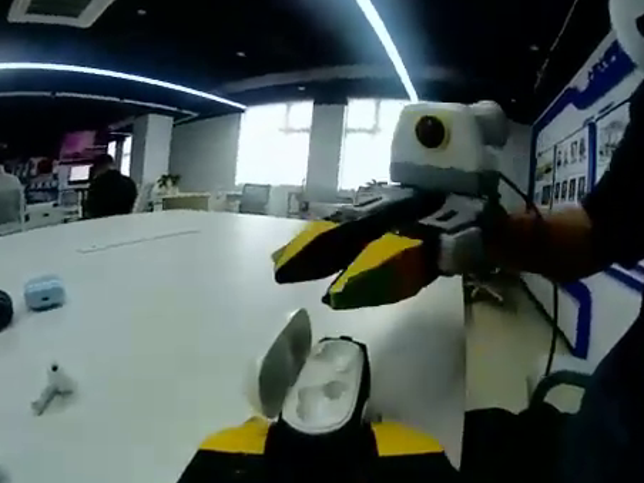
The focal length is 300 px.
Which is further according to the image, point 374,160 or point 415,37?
point 374,160

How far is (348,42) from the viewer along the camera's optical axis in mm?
3182

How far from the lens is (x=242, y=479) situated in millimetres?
58

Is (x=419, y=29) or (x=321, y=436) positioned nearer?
(x=321, y=436)

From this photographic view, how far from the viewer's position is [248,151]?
224.99 inches

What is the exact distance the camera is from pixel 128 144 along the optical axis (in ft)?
18.514

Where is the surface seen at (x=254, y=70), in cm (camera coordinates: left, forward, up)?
(103.4, 409.5, 271.5)

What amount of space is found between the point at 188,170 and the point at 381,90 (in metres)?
4.341

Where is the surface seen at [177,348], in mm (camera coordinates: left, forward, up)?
(100, 180, -71)

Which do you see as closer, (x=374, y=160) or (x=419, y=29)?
(x=419, y=29)

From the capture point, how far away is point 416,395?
0.506ft

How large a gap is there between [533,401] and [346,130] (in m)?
5.108

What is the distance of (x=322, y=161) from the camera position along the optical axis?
5.078 m

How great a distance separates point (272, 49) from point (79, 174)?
2.827 m

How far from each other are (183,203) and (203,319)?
4.173 metres

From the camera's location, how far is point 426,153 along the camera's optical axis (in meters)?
0.194

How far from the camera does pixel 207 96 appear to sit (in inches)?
185.86

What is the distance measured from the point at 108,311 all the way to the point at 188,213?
35.22 inches

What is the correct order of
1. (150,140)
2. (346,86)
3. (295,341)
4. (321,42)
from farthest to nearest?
(150,140) > (346,86) > (321,42) > (295,341)

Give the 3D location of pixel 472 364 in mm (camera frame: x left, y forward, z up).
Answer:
(-892, 1501, -694)

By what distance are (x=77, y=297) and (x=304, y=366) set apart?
277 millimetres

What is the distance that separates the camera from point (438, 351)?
209mm

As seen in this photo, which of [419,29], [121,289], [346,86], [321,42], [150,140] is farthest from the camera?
[150,140]
